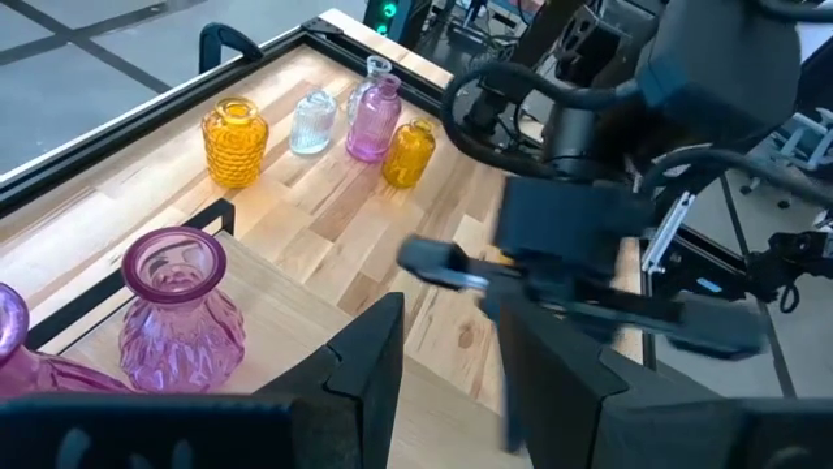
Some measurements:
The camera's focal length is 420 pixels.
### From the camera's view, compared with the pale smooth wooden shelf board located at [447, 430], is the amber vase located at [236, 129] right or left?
Left

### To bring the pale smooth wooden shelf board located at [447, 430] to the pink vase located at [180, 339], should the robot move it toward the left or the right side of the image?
Left

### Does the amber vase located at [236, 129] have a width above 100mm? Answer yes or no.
No

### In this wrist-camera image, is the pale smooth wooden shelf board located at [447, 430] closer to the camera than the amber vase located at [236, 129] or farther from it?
Closer

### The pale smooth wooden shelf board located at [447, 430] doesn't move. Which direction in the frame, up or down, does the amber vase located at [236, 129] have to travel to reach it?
Down

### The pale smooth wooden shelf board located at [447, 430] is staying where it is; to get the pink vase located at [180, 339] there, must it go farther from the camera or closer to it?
Farther

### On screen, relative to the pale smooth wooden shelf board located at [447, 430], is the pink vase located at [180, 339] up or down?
Up

